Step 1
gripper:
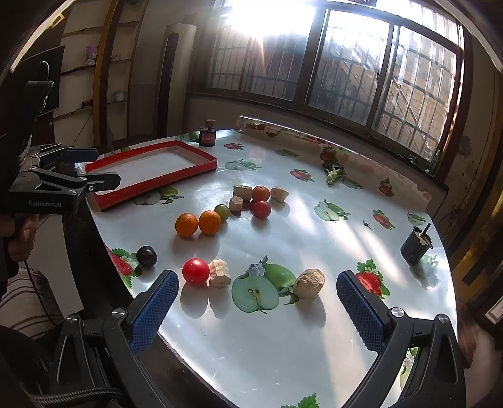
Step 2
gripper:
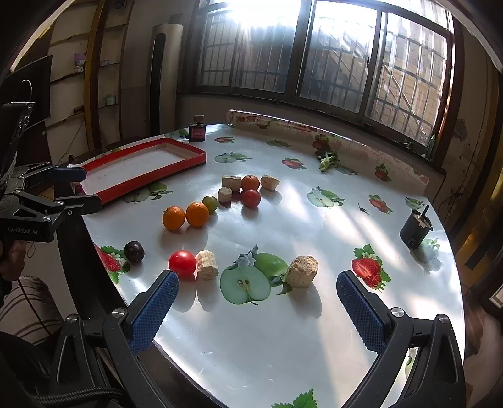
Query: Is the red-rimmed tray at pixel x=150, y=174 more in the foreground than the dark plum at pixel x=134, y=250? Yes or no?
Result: No.
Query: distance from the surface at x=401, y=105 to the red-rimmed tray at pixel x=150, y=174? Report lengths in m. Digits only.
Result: 1.718
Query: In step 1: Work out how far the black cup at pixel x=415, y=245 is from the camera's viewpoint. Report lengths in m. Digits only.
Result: 0.303
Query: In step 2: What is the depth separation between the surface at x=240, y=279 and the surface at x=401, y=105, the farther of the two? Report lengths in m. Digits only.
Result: 0.800
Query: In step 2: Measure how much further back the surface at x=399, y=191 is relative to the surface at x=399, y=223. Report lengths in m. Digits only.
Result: 0.168
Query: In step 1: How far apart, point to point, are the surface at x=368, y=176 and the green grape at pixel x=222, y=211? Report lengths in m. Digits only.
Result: 0.614
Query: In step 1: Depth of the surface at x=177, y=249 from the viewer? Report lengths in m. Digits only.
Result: 0.253
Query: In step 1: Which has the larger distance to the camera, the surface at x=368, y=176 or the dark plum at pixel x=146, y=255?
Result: surface at x=368, y=176
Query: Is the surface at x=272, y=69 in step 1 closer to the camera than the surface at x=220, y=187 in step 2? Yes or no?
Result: No.
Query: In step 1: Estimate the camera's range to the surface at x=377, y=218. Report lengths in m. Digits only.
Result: 0.440
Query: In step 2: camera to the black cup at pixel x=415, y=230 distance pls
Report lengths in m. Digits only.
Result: 0.295
